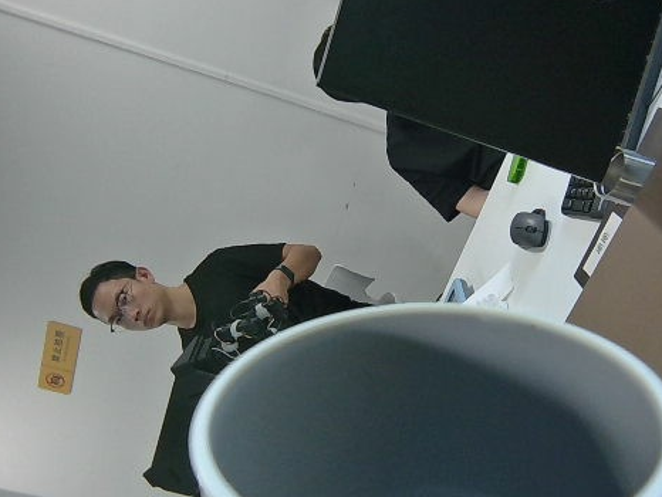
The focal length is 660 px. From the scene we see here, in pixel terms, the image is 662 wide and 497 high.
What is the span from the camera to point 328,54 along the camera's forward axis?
607 mm

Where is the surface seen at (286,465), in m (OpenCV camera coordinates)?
(-0.009, 0.046, 0.139)

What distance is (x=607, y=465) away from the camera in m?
0.130

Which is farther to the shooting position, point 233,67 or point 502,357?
point 233,67

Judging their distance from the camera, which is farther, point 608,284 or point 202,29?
point 202,29

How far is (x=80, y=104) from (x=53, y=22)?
311 mm

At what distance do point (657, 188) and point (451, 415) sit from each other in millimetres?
563

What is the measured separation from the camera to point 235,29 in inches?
98.97

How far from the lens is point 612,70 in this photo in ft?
2.148

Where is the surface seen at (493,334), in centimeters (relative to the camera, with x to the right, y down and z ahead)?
(3.8, 2.0, 15.1)

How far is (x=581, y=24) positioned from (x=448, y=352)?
596mm

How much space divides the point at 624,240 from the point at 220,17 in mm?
2157

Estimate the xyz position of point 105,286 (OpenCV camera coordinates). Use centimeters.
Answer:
(-63.3, 10.6, 189.8)

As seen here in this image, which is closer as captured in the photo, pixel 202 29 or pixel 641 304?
pixel 641 304

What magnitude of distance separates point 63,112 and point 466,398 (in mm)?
2781

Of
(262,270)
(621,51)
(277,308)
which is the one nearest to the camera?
(621,51)

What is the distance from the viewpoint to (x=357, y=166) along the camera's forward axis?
2689mm

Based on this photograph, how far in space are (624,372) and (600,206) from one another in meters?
0.837

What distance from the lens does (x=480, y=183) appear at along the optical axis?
5.382ft

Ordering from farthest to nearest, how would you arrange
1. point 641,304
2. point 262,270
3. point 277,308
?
point 262,270 > point 277,308 > point 641,304

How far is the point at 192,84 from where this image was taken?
8.508 ft

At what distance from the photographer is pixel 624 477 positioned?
0.124 meters

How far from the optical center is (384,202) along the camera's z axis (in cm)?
273.8
